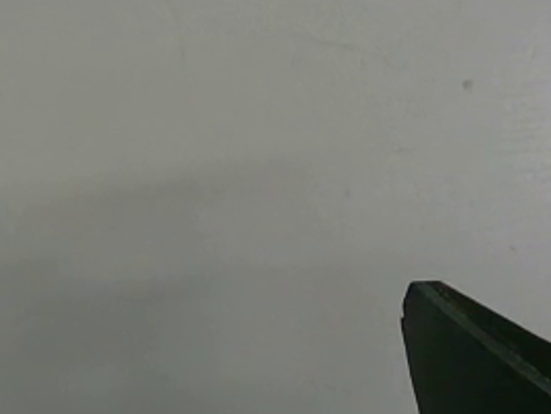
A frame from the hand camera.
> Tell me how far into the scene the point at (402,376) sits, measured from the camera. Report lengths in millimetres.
Roughly 287 millimetres.
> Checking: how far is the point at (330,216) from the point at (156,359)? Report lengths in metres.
approx 0.086 metres
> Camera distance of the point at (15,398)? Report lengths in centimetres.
31.7 centimetres, roughly.
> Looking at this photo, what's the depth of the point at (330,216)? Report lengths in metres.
It's 0.289 metres away.
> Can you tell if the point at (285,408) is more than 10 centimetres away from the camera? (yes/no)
yes
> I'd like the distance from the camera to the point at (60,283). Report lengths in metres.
0.310 metres or so.
